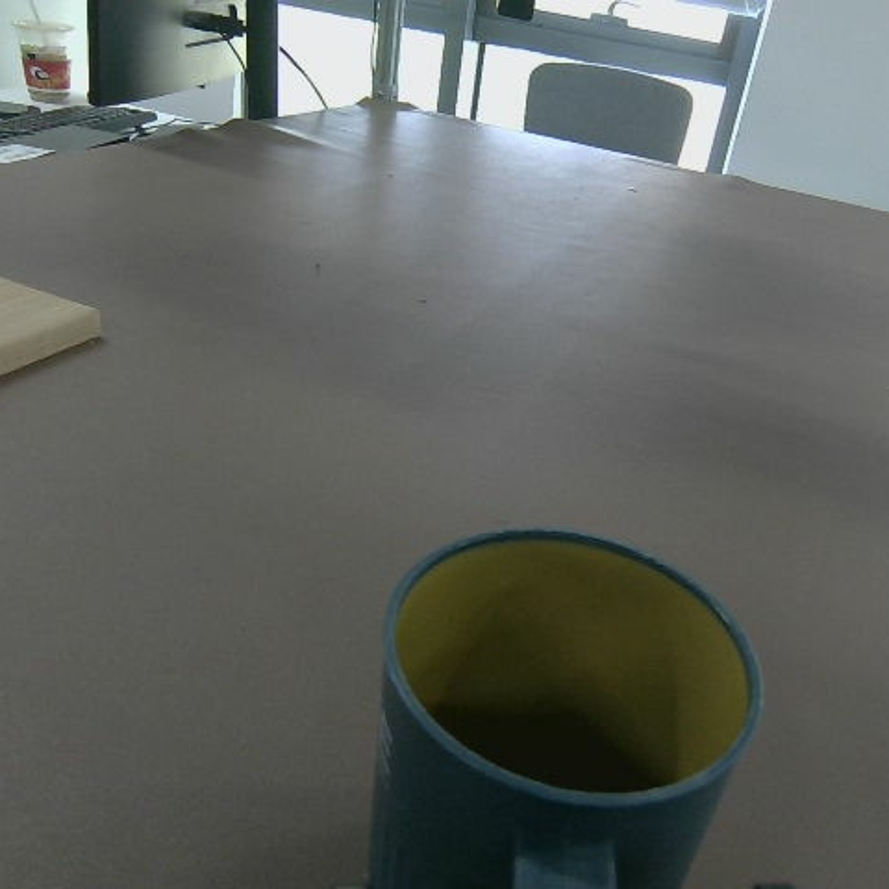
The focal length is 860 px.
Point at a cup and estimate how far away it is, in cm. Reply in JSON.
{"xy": [571, 699], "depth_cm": 23.6}
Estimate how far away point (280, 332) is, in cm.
54.4
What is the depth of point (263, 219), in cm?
74.5
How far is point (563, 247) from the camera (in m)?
0.810
